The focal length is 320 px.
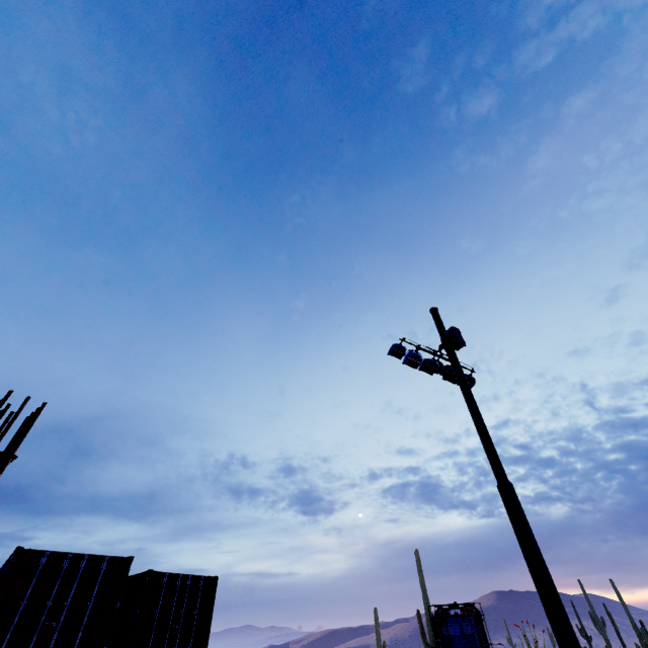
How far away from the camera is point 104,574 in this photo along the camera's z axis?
7.75m

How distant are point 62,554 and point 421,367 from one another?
10.0 metres

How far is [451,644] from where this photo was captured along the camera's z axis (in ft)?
42.3

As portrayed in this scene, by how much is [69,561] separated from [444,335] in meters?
11.2

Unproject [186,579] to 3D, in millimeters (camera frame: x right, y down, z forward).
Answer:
(-4310, 8032, 10180)

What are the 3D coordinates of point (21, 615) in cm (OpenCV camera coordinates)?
(-618, 595, 662)

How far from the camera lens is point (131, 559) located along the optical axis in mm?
8180

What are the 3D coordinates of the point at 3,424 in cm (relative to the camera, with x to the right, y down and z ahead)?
(-409, 129, 414)

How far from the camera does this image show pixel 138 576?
978cm

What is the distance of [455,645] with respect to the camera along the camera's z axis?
12.9m

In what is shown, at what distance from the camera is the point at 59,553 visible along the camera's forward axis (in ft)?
24.5

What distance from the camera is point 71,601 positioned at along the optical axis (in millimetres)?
7145

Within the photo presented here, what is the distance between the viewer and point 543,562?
605 centimetres

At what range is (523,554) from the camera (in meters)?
6.27
